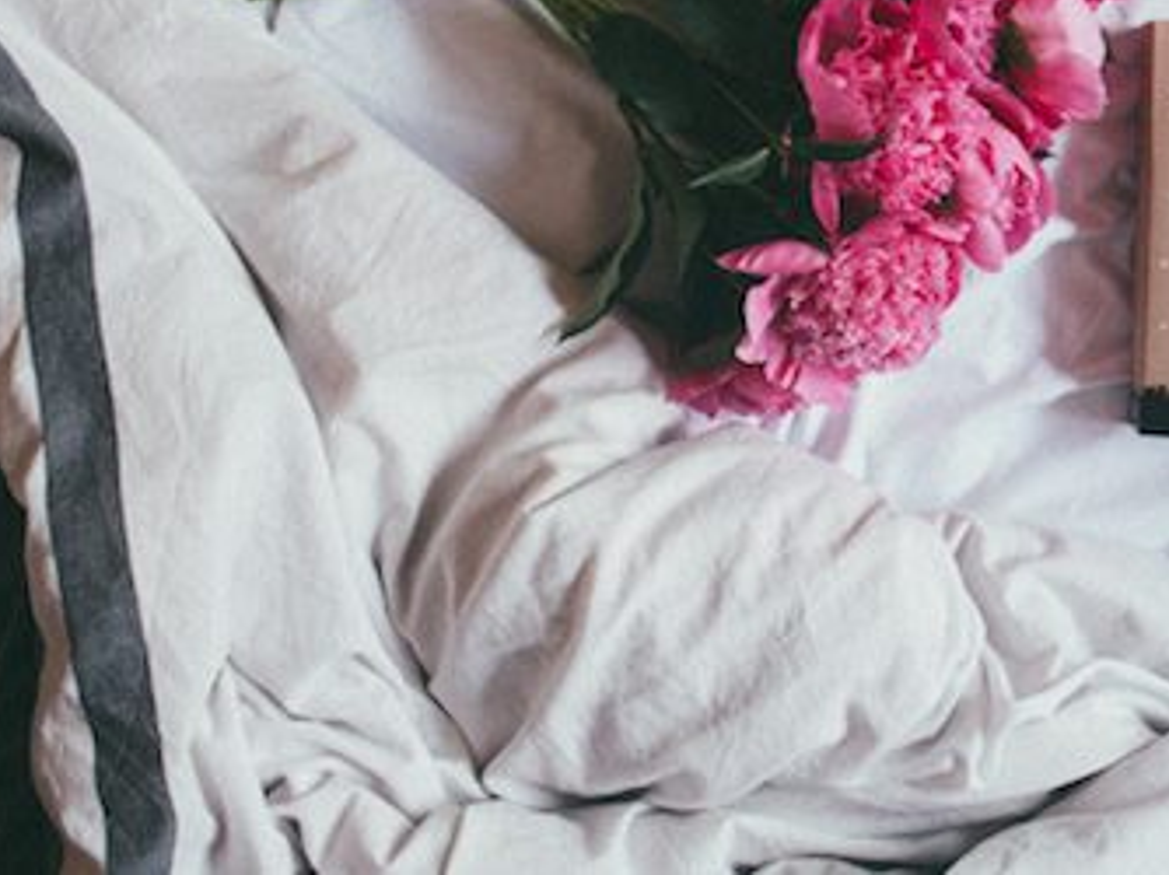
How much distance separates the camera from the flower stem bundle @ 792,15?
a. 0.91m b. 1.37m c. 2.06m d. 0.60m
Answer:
b
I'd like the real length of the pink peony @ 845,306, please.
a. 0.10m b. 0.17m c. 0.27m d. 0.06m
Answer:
a
